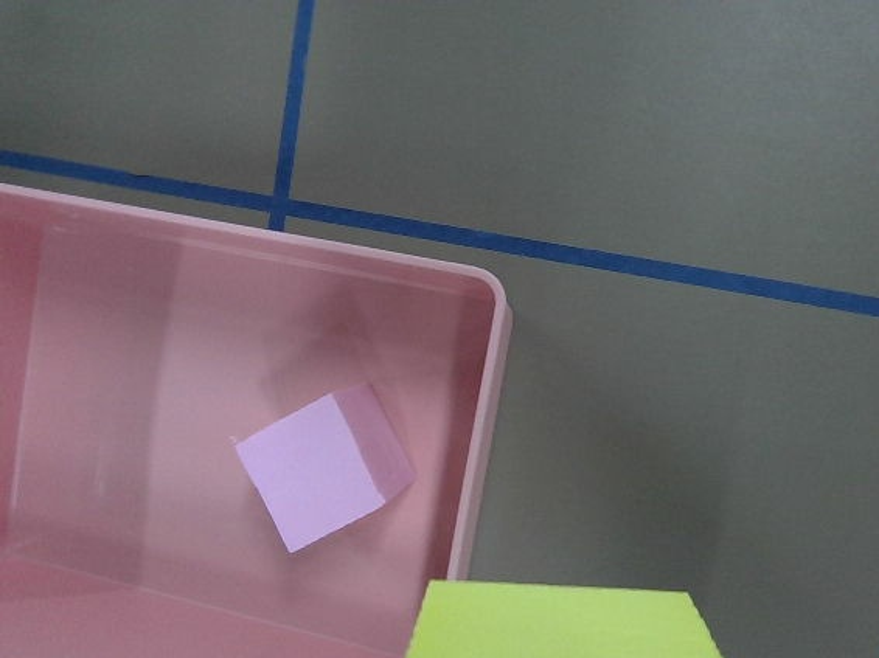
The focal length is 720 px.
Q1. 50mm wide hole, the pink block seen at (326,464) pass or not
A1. no

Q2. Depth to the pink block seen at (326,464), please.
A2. Roughly 36.8cm.

